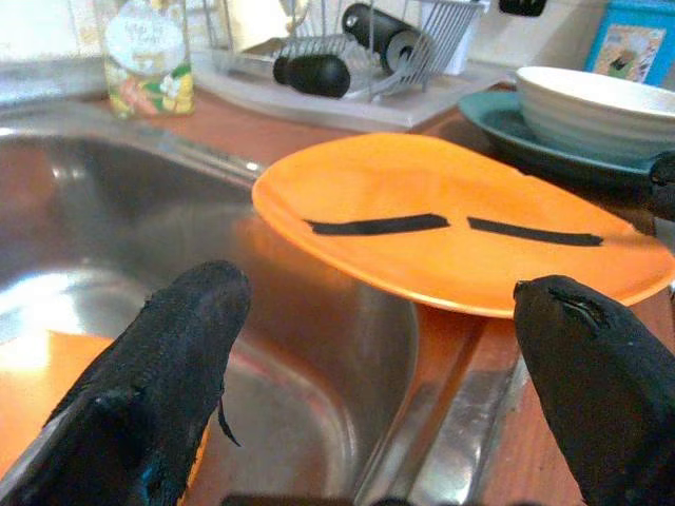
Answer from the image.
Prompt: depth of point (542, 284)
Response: 9.1 cm.

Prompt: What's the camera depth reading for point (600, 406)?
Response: 6.9 cm.

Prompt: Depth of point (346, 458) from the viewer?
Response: 28.5 cm.

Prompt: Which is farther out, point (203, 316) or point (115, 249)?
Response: Point (115, 249).

